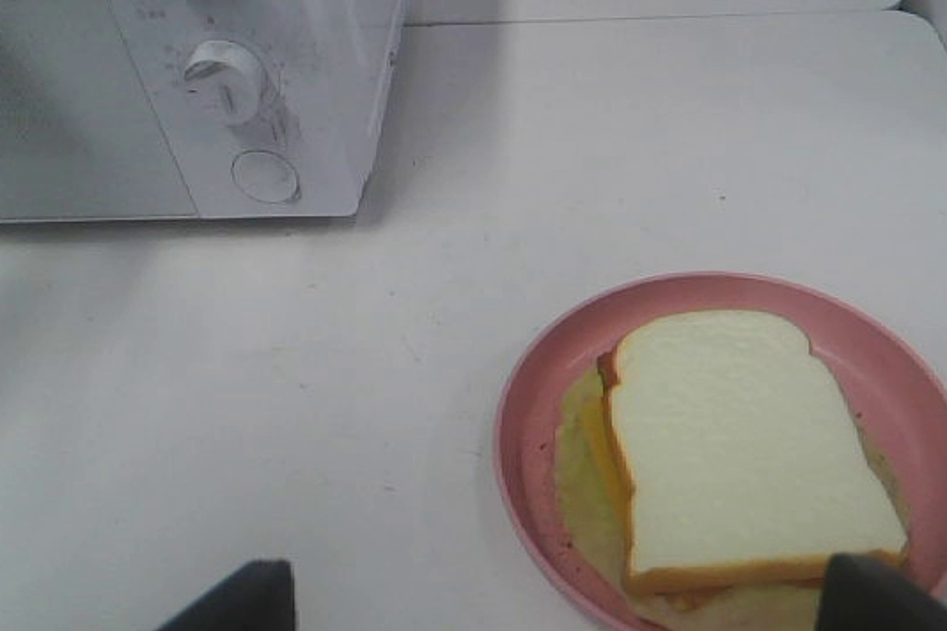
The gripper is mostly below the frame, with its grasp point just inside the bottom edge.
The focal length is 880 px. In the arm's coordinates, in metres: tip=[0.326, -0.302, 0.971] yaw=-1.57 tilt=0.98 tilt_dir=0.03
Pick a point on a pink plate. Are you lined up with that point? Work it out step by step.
Pink plate: at (907, 412)
Where the gripper would land, going straight down: below the picture
Offset right in the picture ~ 0.163 m
Offset up in the picture ~ 0.190 m
Picture right, in the arm's axes = (cos(yaw), sin(yaw)) = (cos(-1.57), sin(-1.57)) = (0.001, -1.000)
Picture up, in the arm's axes = (-sin(yaw), cos(yaw)) = (1.000, 0.001)
Move = offset right * picture right + offset up * picture up = 0.163 * (0.001, -1.000) + 0.190 * (1.000, 0.001) = (0.190, -0.163) m
New position = tip + move = (0.326, -0.302) + (0.190, -0.163) = (0.516, -0.465) m
Length of the move = sqrt(0.190**2 + (-0.163)**2) = 0.250 m
Lined up (within 0.02 m)? 0.250 >= 0.02, so no
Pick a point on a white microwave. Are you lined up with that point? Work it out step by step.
White microwave: at (135, 107)
Where the gripper would land, going straight down: below the picture
Offset right in the picture ~ -0.219 m
Offset up in the picture ~ 0.345 m
Picture right, in the arm's axes = (cos(yaw), sin(yaw)) = (cos(-1.57), sin(-1.57)) = (0.001, -1.000)
Picture up, in the arm's axes = (-sin(yaw), cos(yaw)) = (1.000, 0.001)
Move = offset right * picture right + offset up * picture up = -0.219 * (0.001, -1.000) + 0.345 * (1.000, 0.001) = (0.345, 0.219) m
New position = tip + move = (0.326, -0.302) + (0.345, 0.219) = (0.671, -0.083) m
Length of the move = sqrt(0.345**2 + 0.219**2) = 0.409 m
Lined up (within 0.02 m)? 0.409 >= 0.02, so no
